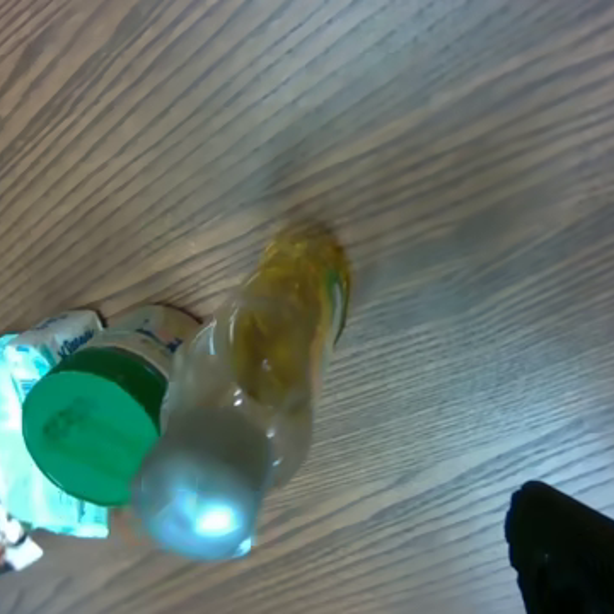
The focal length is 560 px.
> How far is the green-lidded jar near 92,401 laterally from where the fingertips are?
2.5 in to the left
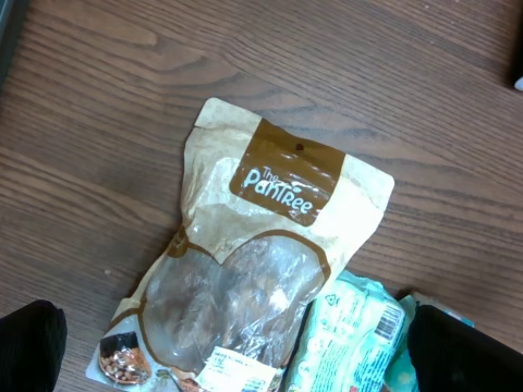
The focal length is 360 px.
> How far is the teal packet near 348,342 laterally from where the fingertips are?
3.5 in to the right
